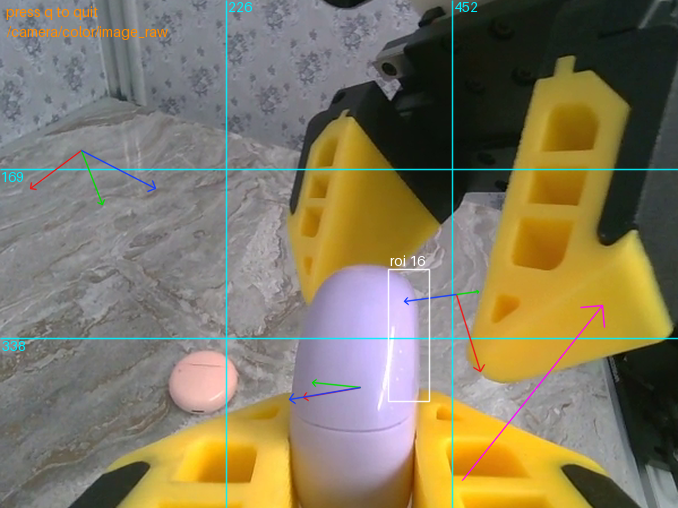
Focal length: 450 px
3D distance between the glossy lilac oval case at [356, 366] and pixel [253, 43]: 690 millimeters.
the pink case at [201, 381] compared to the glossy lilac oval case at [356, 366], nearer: The glossy lilac oval case.
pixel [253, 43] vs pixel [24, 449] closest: Pixel [24, 449].
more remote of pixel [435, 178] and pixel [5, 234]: Pixel [5, 234].
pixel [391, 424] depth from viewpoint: 64 millimeters.
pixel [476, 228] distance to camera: 586 millimeters.
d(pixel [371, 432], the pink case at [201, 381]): 294 millimeters.
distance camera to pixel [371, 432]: 63 millimeters.
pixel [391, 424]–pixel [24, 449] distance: 330 millimeters.
